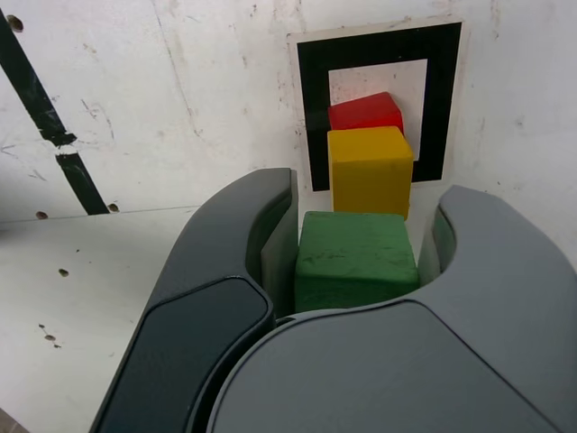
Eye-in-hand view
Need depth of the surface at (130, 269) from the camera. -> 0.327 m
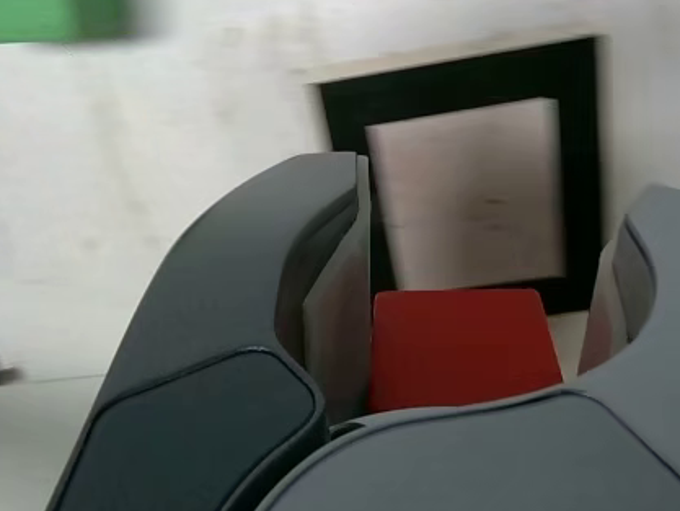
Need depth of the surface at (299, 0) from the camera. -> 0.205 m
